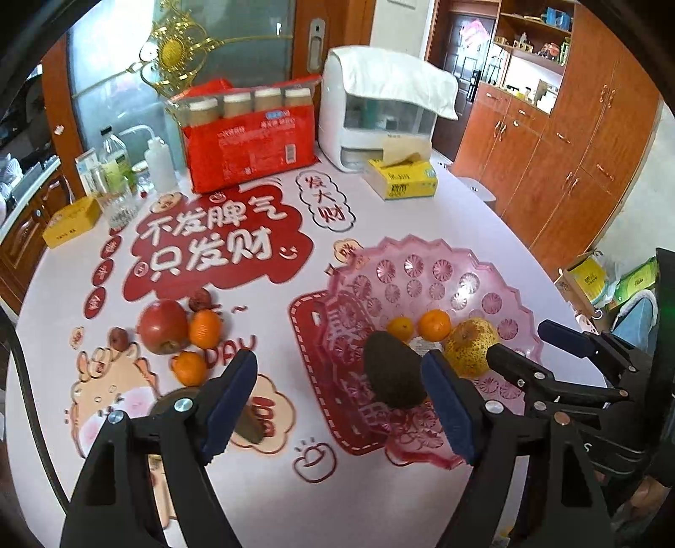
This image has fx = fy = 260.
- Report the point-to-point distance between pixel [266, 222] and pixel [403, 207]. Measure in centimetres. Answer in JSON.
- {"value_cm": 27}
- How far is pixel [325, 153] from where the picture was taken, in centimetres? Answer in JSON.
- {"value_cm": 57}
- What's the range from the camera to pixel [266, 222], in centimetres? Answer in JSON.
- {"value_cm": 42}
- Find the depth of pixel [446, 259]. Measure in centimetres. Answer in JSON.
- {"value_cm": 33}
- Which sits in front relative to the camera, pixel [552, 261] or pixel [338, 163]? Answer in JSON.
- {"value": "pixel [338, 163]"}
